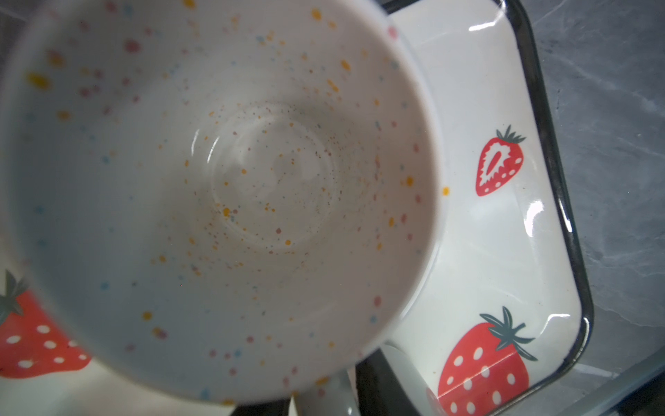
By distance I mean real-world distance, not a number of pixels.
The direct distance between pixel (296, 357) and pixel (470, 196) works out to 15.1 cm.
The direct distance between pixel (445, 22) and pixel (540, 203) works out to 12.9 cm.
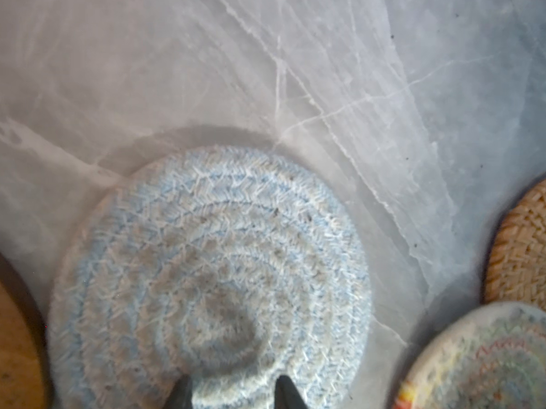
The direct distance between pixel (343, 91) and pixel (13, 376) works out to 13.1 cm.
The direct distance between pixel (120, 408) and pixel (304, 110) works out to 10.8 cm.
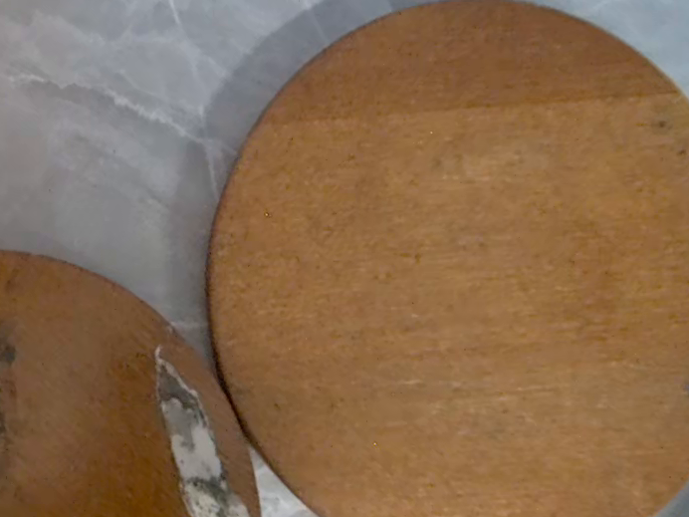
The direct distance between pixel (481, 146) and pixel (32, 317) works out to 9.7 cm.
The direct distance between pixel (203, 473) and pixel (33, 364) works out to 4.0 cm.
